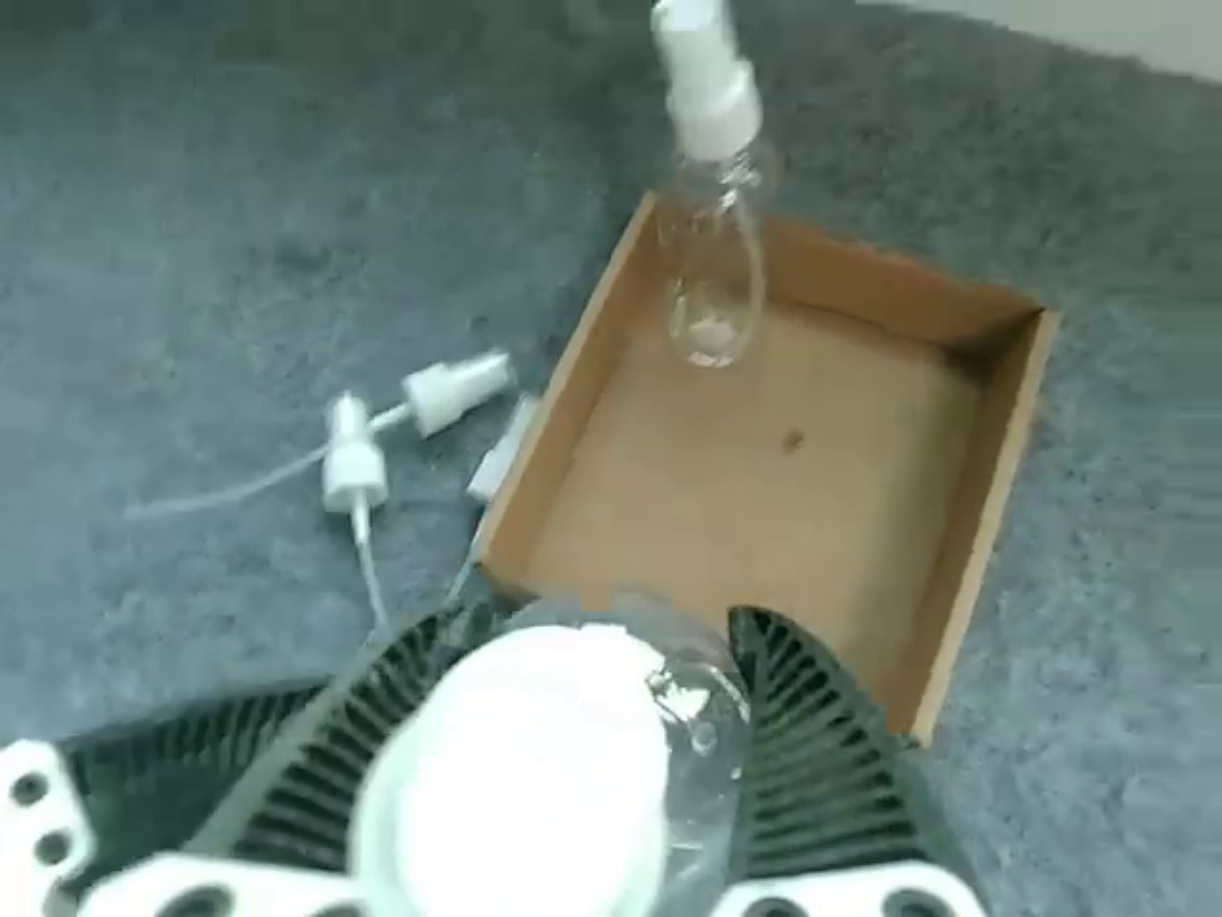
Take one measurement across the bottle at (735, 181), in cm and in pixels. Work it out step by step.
Real size ~ 3.2 cm
Edge pixels: (671, 184), (776, 180)
Size in pixels = sqrt((776 - 671)**2 + (184 - 180)**2) = 105 px
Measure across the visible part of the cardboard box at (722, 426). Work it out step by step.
Real size ~ 15.2 cm
Edge pixels: (557, 366), (997, 527)
Size in pixels = sqrt((997 - 557)**2 + (527 - 366)**2) = 469 px
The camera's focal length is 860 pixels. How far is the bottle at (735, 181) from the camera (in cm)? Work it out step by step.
Distance = focal length * real size / size in pixels = 860 * 3.2 / 105 = 26.2 cm
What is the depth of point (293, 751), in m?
0.085
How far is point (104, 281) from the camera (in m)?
0.380
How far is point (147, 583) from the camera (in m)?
0.329
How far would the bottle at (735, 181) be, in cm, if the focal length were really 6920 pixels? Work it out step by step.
Distance = focal length * real size / size in pixels = 6920 * 3.2 / 105 = 210.9 cm
